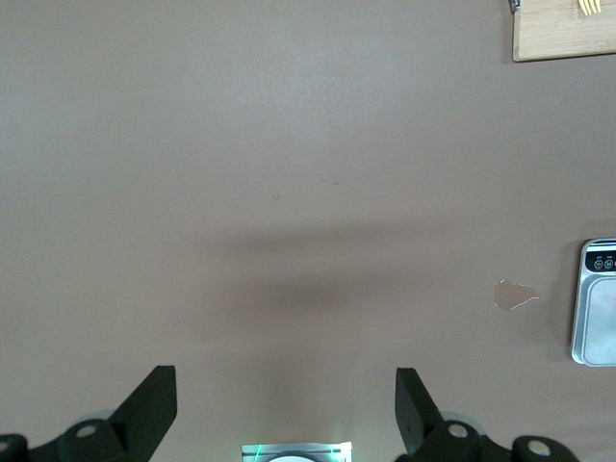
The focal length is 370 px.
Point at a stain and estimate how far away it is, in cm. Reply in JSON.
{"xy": [510, 295], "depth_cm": 58.0}
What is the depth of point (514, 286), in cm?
57.6
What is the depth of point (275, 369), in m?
0.620
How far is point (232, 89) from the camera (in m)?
0.517
